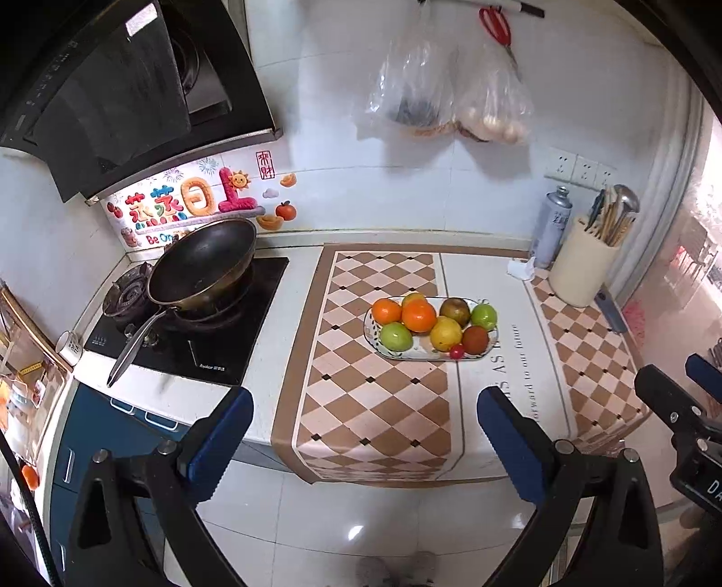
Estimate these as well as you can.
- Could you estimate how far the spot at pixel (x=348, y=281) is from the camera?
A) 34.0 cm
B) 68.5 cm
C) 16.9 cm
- B) 68.5 cm
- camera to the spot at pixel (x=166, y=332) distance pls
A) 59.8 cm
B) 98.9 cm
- A) 59.8 cm
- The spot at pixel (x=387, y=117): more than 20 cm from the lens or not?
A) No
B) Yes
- B) Yes
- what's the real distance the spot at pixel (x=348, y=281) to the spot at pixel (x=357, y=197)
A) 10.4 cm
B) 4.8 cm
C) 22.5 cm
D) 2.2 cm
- C) 22.5 cm
